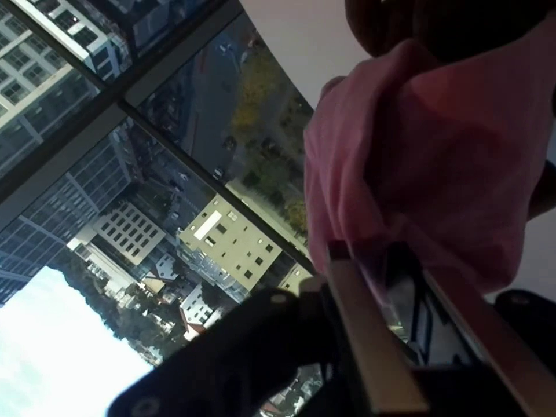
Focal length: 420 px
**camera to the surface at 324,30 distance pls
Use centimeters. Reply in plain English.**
The surface at 324,30 lies at roughly 39.5 centimeters from the camera.

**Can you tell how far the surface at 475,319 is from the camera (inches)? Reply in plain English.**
Along the camera's viewing axis, the surface at 475,319 is 3.9 inches out.

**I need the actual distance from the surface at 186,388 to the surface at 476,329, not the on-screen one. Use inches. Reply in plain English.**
The surface at 476,329 lies at a distance from the surface at 186,388 of about 2.6 inches.

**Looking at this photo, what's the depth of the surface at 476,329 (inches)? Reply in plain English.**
Measured from the camera, the surface at 476,329 is 3.8 inches away.

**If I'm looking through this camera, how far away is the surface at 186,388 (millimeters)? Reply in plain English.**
The depth of the surface at 186,388 is 86 millimeters.

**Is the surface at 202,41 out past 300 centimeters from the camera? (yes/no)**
no

